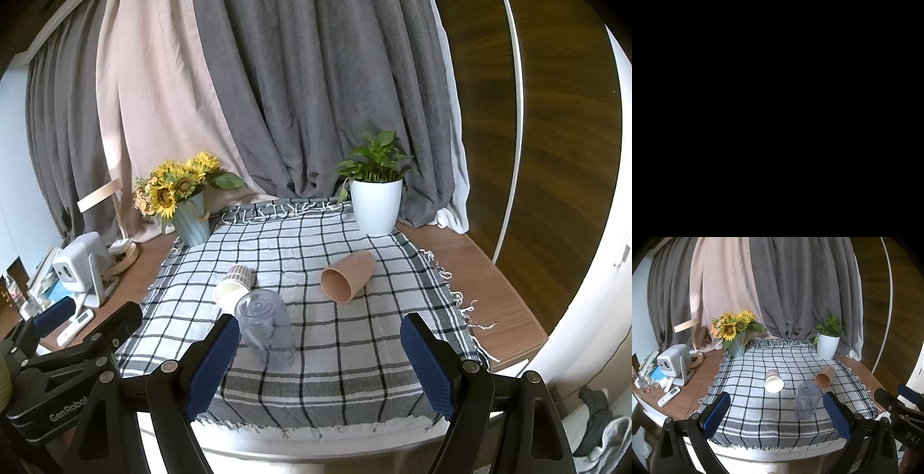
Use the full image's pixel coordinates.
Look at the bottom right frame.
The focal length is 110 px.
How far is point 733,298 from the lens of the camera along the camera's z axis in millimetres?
605

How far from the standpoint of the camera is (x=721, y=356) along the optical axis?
687mm

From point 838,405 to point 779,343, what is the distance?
2.346 feet

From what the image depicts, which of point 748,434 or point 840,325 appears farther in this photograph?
point 840,325

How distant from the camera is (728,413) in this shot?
13.22 inches

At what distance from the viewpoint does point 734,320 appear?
1.705ft

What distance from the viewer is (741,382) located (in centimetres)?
47.1

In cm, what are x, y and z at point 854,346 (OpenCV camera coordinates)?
(53.0, -9.7, 63.4)

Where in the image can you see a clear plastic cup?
(806, 403)

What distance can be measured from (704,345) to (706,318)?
0.23 metres

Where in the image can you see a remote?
(668, 396)

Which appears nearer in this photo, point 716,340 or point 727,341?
point 727,341

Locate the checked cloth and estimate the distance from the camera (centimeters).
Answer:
[759,411], 35.0 centimeters

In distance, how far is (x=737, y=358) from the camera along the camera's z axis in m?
0.66

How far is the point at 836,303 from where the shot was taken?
55.8 centimetres

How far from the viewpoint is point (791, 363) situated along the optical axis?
2.013ft

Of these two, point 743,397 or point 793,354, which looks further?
point 793,354

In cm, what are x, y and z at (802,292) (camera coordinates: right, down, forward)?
(15.3, -41.0, 57.4)

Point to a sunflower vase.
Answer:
(735,335)

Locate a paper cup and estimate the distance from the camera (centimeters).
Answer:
(773, 381), 41.1 centimeters

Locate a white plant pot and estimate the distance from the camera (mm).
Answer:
(827, 344), 587 mm

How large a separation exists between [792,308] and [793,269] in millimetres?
279

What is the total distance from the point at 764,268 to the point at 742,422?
77.1 cm
